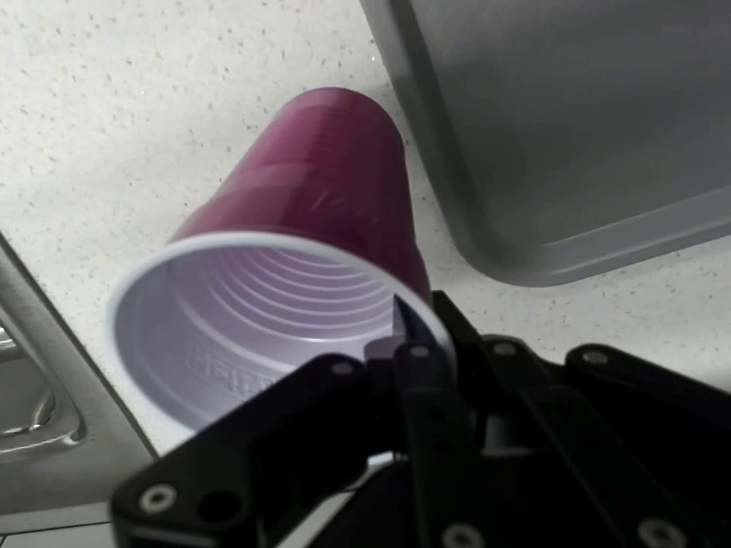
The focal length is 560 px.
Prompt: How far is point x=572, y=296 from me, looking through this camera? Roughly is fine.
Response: Close to 37 centimetres.

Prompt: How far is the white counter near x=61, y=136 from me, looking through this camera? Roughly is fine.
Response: Close to 29 centimetres.

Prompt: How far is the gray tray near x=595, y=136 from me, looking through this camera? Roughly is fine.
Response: Close to 30 centimetres.

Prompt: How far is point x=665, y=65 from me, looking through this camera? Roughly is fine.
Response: Close to 28 centimetres.

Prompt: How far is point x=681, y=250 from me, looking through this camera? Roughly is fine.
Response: Close to 35 centimetres.

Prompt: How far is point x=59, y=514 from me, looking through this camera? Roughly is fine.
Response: Close to 51 centimetres.

